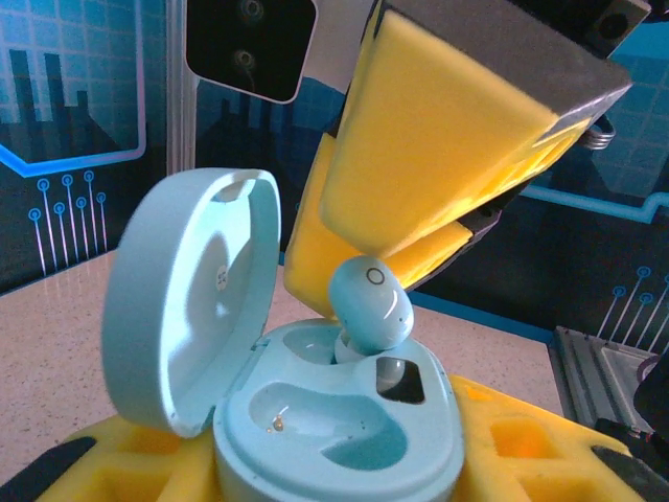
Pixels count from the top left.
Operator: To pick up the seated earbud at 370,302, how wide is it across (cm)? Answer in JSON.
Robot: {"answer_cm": 1.5}
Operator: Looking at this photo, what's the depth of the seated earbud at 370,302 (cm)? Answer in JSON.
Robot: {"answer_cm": 7.7}
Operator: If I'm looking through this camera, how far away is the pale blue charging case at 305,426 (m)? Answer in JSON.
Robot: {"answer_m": 0.067}
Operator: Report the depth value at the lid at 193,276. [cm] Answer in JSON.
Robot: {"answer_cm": 6.9}
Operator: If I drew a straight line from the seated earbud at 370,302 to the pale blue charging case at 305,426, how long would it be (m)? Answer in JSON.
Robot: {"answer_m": 0.024}
